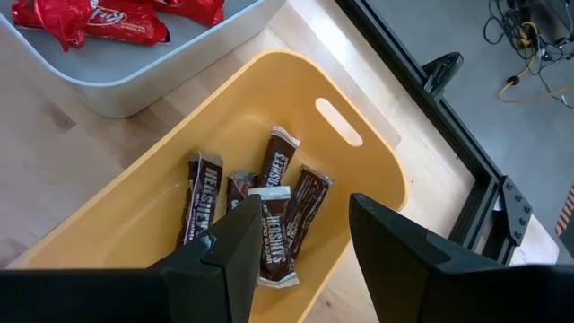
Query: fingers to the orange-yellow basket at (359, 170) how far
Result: roughly 130 millimeters
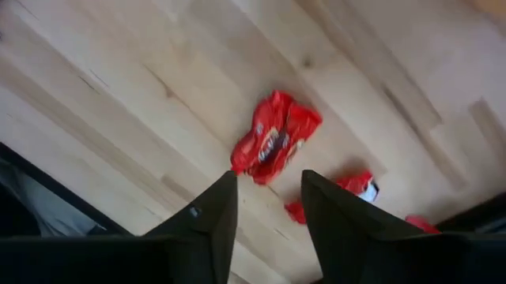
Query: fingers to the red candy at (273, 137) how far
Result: roughly 106 millimeters
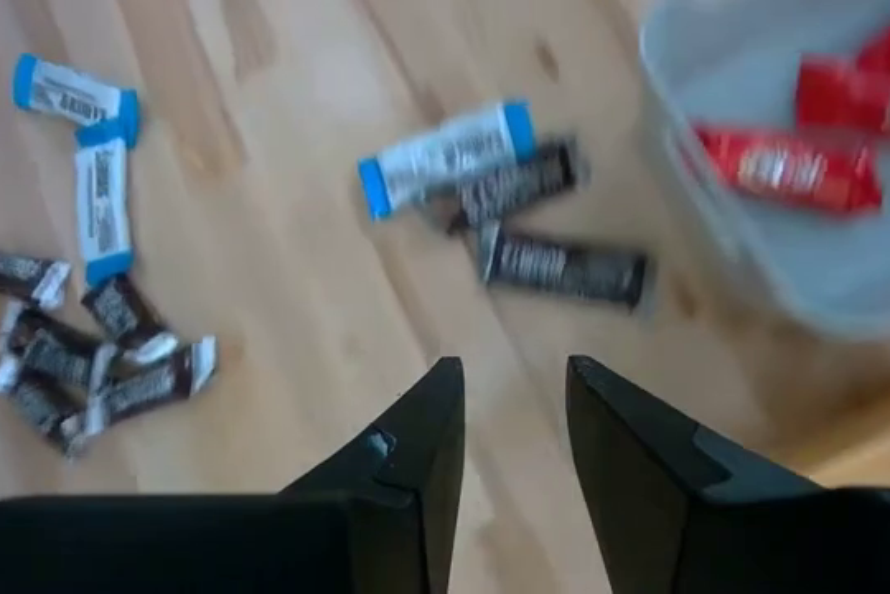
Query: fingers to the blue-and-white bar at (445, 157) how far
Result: roughly 189 millimeters
